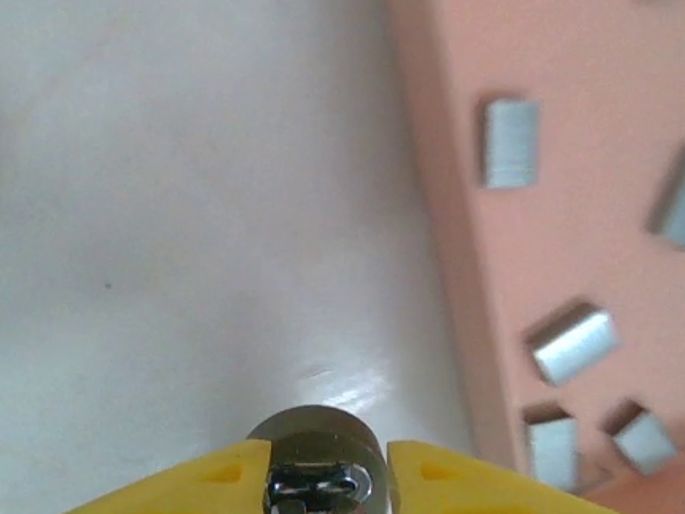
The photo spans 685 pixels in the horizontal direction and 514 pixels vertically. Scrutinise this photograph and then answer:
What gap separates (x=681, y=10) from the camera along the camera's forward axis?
0.155m

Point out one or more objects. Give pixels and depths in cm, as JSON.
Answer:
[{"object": "salmon-pink tray", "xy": [576, 35], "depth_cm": 15.0}, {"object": "stapler", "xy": [319, 444], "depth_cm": 9.8}, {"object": "staples", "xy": [511, 145], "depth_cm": 14.8}]

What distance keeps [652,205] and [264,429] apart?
11.9cm

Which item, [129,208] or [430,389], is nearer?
[129,208]

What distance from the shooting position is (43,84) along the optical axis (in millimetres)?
127

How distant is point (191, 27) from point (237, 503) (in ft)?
0.330

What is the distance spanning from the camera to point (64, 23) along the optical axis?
12.6 centimetres

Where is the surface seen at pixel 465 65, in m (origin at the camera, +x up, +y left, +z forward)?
(0.045, -0.029, 0.145)

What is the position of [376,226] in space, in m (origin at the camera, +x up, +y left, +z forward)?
(0.008, -0.008, 0.150)

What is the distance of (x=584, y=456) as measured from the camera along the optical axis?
173 mm

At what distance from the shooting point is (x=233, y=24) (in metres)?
0.134

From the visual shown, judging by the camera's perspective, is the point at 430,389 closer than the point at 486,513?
No

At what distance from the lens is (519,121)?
147mm

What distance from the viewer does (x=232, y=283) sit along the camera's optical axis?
14.5 centimetres

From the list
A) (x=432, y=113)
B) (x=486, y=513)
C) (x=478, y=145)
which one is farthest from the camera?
(x=478, y=145)

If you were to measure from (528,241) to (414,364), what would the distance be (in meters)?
0.042

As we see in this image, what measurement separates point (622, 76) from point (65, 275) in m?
0.141

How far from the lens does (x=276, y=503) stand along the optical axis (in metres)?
0.082
